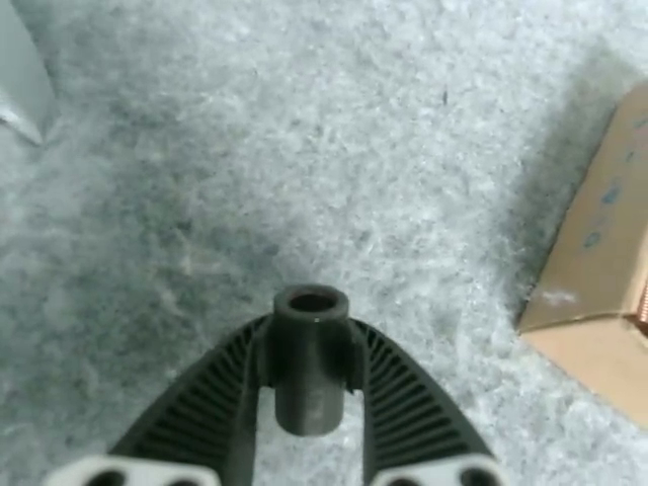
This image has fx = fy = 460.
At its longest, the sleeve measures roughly 3.9cm.
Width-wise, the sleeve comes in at 2.5cm.
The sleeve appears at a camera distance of 11.3cm.
